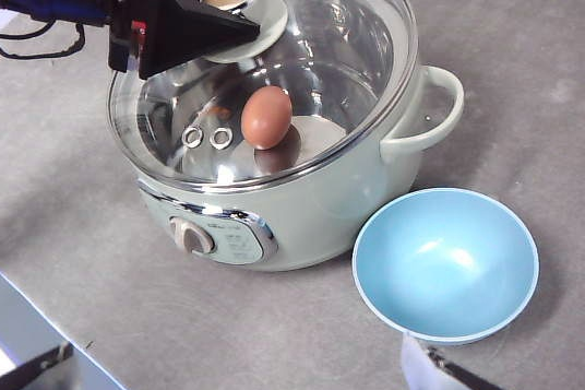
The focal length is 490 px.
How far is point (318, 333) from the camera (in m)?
0.398
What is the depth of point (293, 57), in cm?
45.1
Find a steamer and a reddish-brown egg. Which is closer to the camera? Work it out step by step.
Steamer: at (323, 208), depth: about 34.4 cm
Reddish-brown egg: at (265, 117), depth: about 41.4 cm
Comparison: 34.4 < 41.4
Closer to the camera: steamer
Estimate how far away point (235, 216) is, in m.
0.340
